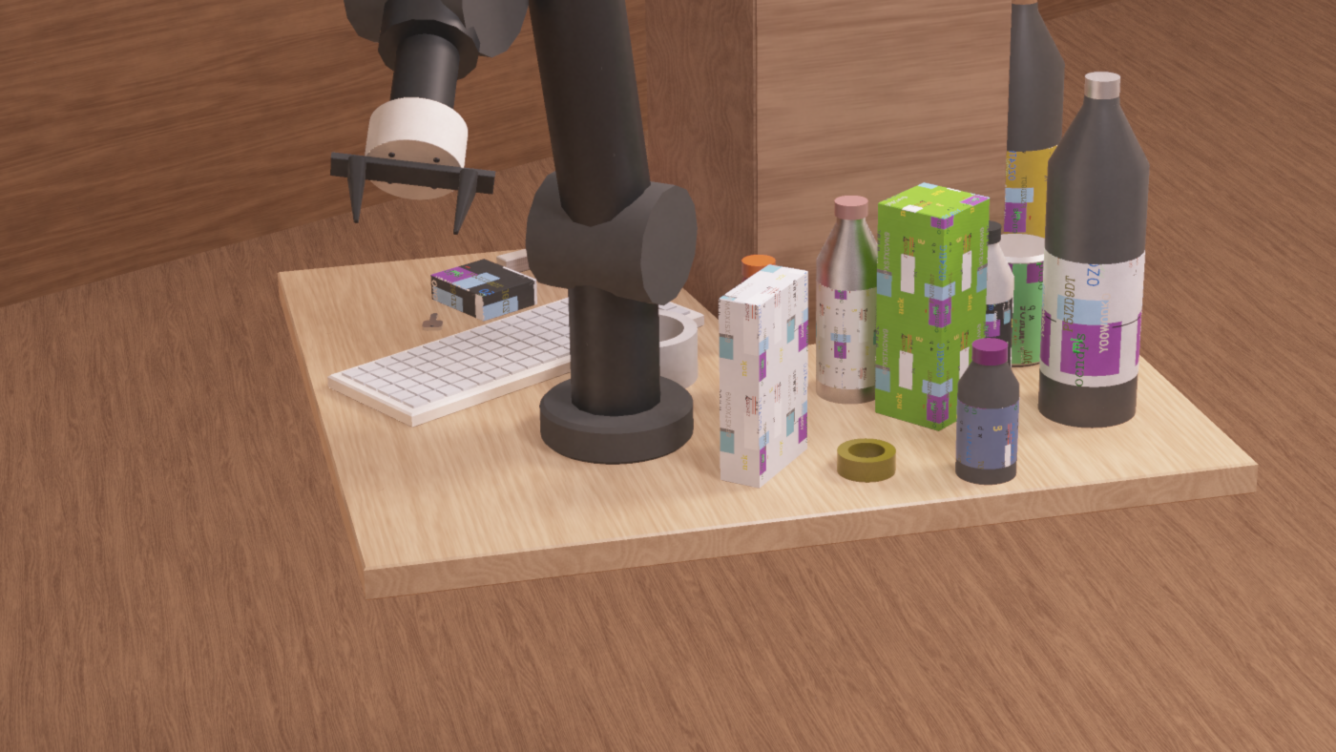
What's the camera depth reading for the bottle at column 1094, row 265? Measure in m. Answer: 2.29 metres.
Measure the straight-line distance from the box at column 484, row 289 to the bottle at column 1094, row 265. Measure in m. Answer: 0.64 metres.
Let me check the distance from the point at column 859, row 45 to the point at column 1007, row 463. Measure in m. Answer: 0.45 metres.
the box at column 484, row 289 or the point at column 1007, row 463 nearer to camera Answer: The point at column 1007, row 463.
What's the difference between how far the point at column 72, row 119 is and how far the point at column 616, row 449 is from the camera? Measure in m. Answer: 2.42 metres.
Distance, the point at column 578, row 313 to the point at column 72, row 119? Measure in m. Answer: 2.65 metres.
